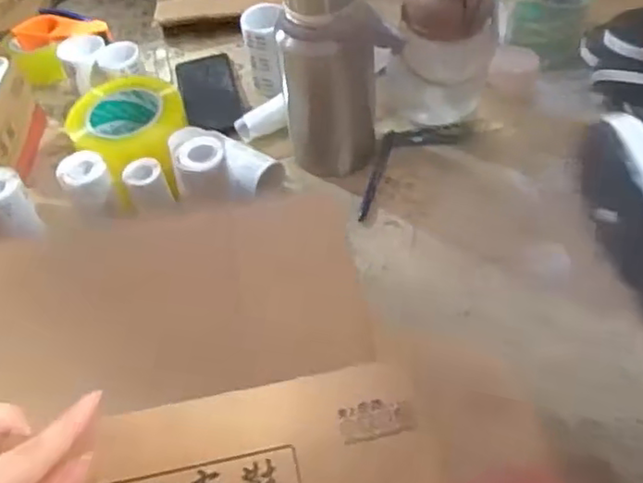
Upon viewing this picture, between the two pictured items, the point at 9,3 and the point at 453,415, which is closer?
the point at 453,415

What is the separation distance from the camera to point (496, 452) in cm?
51.3

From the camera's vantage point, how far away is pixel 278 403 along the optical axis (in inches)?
13.31

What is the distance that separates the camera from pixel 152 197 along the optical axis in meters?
0.600

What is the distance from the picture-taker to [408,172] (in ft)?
2.264

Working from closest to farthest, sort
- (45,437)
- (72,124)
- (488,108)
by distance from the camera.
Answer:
(45,437), (72,124), (488,108)

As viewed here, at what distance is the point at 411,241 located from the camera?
0.641m

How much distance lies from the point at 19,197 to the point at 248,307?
0.283 m

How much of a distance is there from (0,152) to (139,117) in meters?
0.160

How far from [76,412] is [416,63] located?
0.503 metres

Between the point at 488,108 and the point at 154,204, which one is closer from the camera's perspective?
the point at 154,204

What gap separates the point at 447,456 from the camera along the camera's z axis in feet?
1.682

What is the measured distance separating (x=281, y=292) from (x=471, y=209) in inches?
9.77

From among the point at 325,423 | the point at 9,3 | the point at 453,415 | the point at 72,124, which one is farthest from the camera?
the point at 9,3

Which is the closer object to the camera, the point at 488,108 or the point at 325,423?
the point at 325,423

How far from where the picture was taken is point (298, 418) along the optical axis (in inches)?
13.40

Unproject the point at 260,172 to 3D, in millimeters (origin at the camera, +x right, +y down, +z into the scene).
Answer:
(-65, -74, 643)

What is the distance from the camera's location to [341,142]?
27.01 inches

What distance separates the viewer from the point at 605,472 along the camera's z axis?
0.502 m

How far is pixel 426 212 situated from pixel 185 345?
302 mm

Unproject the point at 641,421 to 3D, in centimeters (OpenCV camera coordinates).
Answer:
(25.0, 13.9, 51.3)

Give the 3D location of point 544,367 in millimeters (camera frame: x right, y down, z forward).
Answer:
(187, 105, 546)

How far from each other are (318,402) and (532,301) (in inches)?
12.47
